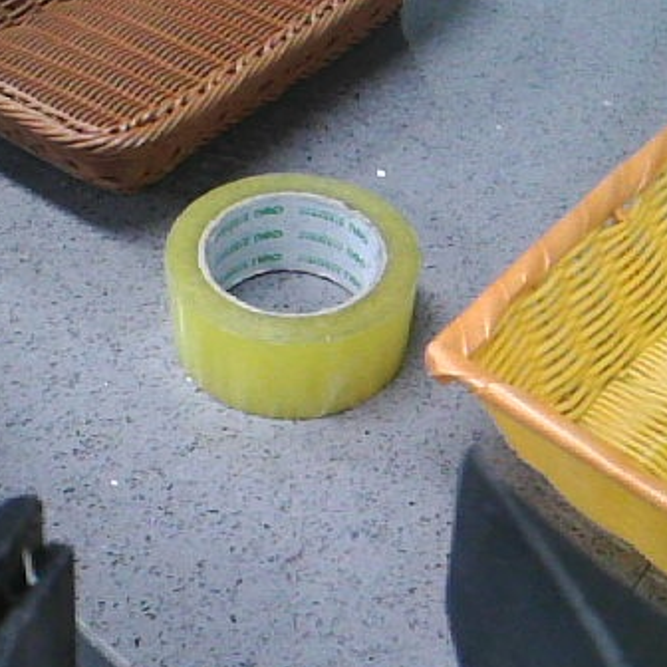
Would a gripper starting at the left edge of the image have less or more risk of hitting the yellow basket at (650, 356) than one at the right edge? less
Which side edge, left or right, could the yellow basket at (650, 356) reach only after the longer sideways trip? left
